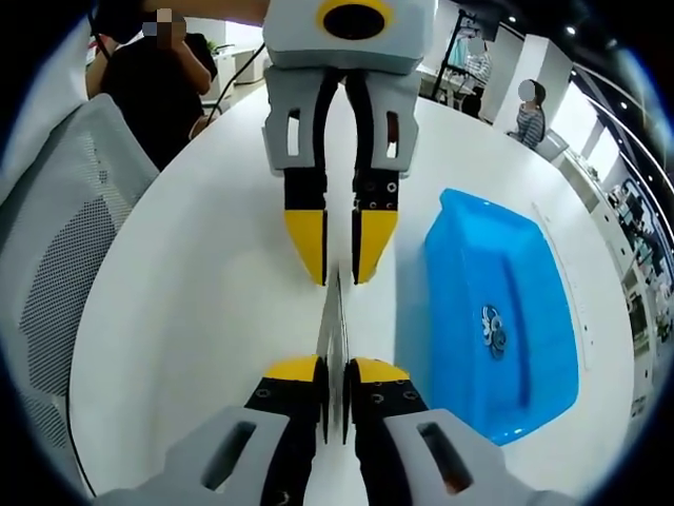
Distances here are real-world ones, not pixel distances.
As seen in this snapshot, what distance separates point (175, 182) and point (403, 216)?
249 millimetres

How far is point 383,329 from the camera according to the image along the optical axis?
0.449 ft

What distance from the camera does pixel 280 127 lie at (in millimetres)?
97

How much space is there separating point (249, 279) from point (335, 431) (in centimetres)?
11.3

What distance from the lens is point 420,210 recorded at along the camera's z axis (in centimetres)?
20.6

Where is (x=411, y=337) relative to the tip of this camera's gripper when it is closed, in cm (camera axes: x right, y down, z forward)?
(4.4, -0.9, 1.0)

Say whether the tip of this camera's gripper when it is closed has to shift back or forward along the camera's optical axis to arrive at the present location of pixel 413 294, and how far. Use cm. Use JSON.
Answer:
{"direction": "forward", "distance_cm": 2.8}

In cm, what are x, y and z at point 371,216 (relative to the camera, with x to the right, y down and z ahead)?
(1.7, -2.2, 11.5)

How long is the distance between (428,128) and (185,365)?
0.483m

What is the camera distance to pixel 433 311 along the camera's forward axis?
14.3 centimetres

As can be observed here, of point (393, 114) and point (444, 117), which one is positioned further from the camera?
point (444, 117)

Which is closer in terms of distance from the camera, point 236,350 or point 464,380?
point 464,380

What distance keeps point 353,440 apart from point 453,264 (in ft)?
0.403

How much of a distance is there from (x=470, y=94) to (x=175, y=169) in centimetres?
239.6

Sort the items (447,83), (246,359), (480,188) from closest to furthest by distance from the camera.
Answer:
(246,359) < (480,188) < (447,83)

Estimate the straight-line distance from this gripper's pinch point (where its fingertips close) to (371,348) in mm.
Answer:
18

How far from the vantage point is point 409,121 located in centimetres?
9.9

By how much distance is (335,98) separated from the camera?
382 mm

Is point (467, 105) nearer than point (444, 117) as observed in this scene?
No

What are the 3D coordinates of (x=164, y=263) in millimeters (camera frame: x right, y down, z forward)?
(-140, 4, 140)

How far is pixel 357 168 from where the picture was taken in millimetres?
111

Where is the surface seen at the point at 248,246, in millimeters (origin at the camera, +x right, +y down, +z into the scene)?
(-68, -9, 159)

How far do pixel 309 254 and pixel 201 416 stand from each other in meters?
0.121

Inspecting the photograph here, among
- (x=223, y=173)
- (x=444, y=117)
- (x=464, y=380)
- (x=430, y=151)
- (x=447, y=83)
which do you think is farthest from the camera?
(x=447, y=83)

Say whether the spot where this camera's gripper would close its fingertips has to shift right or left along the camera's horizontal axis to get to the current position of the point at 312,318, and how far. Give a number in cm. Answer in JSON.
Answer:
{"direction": "left", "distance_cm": 2.0}

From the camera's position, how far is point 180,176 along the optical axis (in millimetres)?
199

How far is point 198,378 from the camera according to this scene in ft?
0.333
